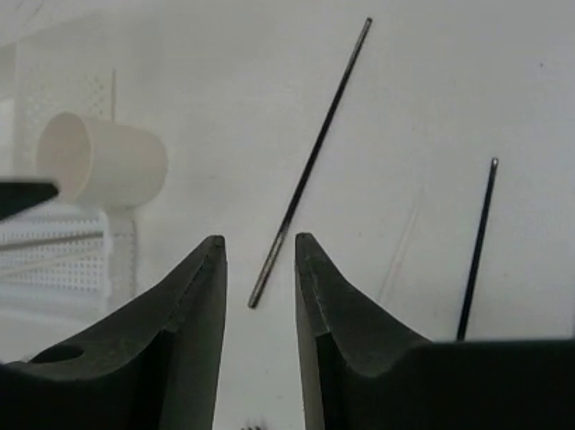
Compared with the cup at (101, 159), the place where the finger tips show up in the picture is lower.
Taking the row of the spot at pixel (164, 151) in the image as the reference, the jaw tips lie below it.
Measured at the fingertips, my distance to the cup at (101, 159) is 0.31 metres.
